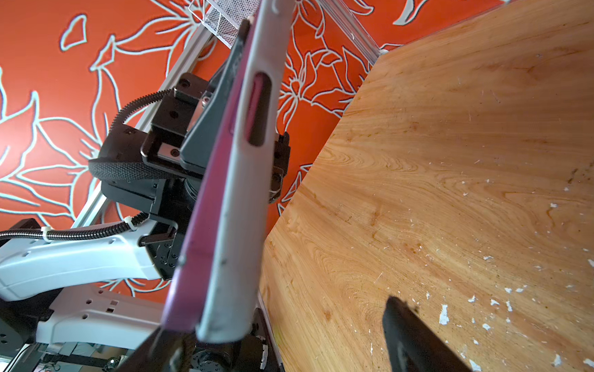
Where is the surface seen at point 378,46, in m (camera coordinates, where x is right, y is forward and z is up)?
(0.255, 0.713, 0.411)

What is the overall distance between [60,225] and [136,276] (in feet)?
1.563

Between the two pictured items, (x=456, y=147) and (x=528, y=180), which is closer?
(x=528, y=180)

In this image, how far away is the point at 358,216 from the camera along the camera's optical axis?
0.436m

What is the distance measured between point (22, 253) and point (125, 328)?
157mm

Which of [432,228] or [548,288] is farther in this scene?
[432,228]

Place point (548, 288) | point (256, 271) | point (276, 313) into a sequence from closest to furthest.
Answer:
point (256, 271)
point (548, 288)
point (276, 313)

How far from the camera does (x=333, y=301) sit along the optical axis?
386 millimetres

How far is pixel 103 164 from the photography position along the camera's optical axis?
19.6 cm

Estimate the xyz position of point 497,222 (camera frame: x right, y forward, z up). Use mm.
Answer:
(223, 262, -38)

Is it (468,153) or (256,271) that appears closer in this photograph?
(256,271)

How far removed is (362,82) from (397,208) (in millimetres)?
530

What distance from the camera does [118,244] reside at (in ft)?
0.807

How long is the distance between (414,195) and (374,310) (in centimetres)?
16.9

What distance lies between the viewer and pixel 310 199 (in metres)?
0.606

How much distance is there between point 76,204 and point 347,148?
2.222 feet

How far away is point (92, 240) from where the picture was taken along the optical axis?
0.251 m

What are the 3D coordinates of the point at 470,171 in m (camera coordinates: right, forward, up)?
(0.233, 0.313, 0.019)

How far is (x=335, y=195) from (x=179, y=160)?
1.339 ft

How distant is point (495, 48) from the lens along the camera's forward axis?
377 mm

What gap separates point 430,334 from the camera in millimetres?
74

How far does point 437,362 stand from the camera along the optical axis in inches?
2.55

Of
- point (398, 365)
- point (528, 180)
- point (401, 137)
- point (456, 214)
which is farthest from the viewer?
point (401, 137)
